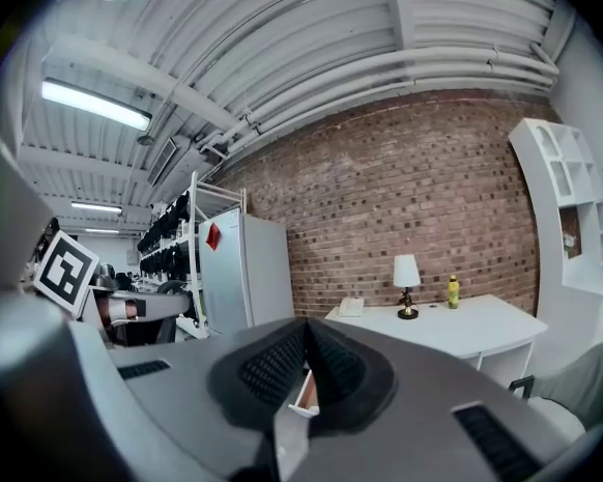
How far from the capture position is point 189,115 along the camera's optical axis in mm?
1353

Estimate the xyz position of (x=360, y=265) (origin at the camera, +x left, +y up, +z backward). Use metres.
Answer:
(-0.452, -0.194, -1.153)

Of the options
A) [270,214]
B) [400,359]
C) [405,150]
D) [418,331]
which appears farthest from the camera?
[270,214]

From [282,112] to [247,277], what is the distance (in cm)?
151.3

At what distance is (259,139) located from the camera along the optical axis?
1.50 meters

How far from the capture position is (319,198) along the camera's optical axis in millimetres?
1334

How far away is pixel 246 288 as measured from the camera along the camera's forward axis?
907mm

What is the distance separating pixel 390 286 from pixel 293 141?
165.9 cm

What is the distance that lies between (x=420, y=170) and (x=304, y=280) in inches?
52.14

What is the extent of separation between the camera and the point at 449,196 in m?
0.85

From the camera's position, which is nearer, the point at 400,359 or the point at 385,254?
the point at 400,359

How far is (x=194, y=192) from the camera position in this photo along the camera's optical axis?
1169 millimetres

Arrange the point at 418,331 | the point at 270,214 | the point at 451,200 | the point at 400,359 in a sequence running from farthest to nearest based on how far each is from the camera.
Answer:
the point at 270,214
the point at 451,200
the point at 418,331
the point at 400,359

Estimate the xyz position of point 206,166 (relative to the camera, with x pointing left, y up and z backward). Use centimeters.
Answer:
(135.3, 105.4, -192.7)

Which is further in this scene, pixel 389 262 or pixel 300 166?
pixel 300 166

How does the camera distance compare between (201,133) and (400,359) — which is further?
(201,133)

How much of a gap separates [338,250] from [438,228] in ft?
2.57

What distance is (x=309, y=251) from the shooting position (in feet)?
4.46

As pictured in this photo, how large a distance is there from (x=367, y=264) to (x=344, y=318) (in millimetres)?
436

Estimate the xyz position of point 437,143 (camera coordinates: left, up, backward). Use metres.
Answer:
(-1.081, 0.788, -0.876)

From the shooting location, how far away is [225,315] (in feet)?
3.18

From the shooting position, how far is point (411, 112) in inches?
37.87

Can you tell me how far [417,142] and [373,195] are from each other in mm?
601
